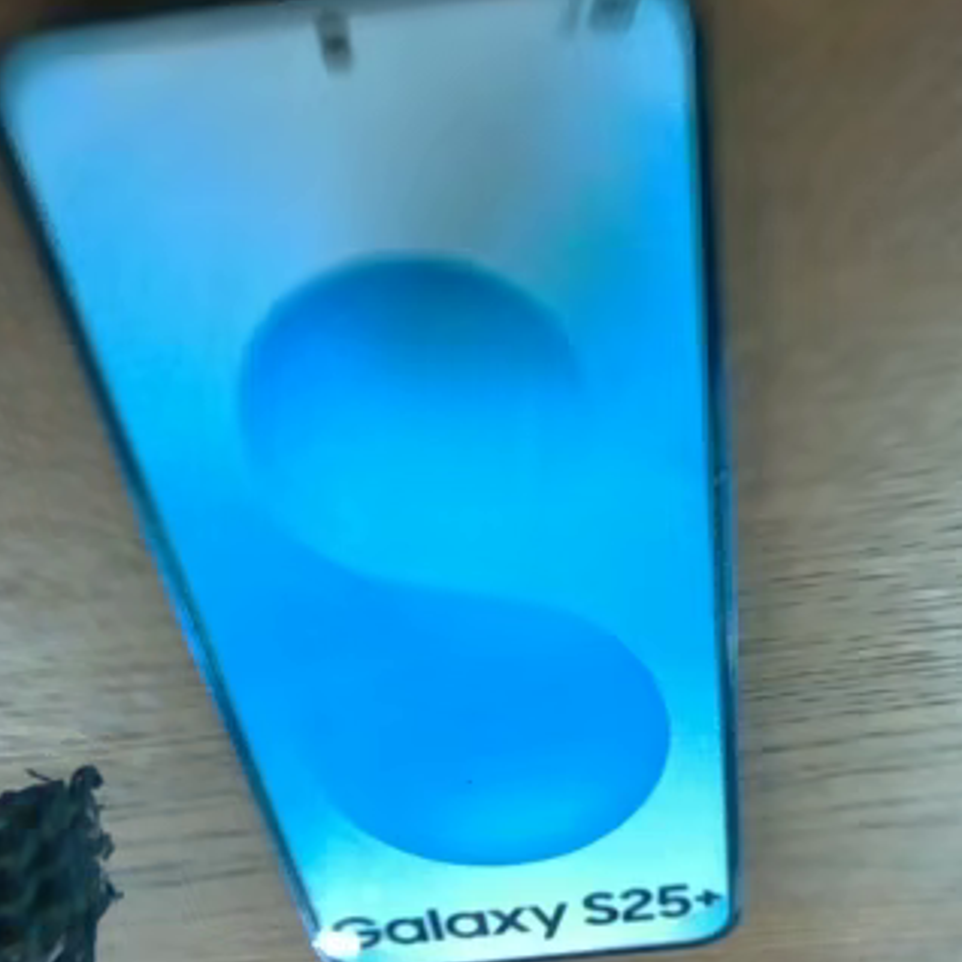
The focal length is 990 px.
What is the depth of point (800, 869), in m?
0.180
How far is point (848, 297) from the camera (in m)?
0.124
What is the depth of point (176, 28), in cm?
9.6
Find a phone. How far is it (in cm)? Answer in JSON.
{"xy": [364, 183], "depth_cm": 10.3}
